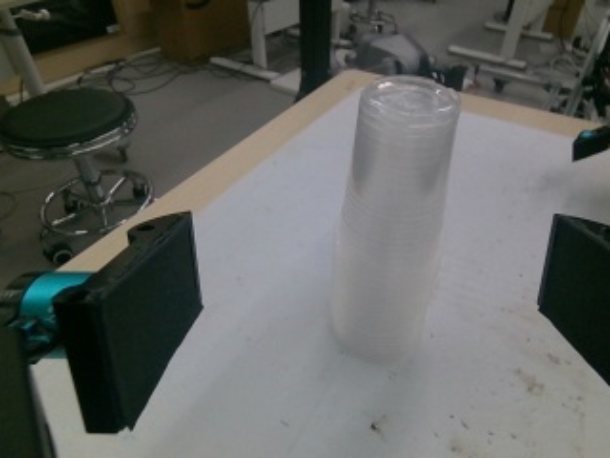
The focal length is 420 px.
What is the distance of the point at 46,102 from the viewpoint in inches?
44.11

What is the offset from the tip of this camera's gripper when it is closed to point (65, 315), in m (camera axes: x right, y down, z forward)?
(-0.054, 0.006, -0.046)

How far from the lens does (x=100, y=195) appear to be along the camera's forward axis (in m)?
1.256

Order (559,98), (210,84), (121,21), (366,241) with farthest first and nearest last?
1. (121,21)
2. (210,84)
3. (559,98)
4. (366,241)

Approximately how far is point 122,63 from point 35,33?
1.440ft

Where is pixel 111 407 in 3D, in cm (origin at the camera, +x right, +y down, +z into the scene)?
(-3.2, 3.0, 7.0)

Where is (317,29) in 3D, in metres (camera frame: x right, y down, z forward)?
(0.042, -0.648, 1.342)

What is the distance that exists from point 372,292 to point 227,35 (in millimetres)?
2603

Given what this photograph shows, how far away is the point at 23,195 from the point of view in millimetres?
1524

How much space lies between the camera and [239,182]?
470mm

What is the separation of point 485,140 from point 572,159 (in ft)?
0.452

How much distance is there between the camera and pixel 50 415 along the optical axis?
274 millimetres

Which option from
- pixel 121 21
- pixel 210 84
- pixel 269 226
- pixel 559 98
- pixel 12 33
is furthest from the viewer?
pixel 121 21

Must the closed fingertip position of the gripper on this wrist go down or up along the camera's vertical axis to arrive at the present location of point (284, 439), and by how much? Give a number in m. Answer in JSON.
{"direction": "down", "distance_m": 0.124}

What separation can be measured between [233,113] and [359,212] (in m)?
1.880

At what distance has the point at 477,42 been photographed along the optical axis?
2764mm

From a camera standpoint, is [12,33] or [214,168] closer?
[214,168]

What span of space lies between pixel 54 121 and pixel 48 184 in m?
0.643

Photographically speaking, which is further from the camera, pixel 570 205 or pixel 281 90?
pixel 281 90

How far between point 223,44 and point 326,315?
2.548m

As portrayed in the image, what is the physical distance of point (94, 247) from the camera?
422 mm

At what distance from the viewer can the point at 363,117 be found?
0.665 feet

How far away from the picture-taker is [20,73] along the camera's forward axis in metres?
1.597

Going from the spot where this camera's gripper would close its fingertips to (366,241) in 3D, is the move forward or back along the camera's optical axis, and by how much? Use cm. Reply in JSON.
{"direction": "forward", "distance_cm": 12.3}

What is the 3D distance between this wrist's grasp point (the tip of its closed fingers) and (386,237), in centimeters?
11.9

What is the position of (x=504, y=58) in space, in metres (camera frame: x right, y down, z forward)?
(1.244, -1.066, 2.493)

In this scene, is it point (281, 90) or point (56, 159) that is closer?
point (56, 159)
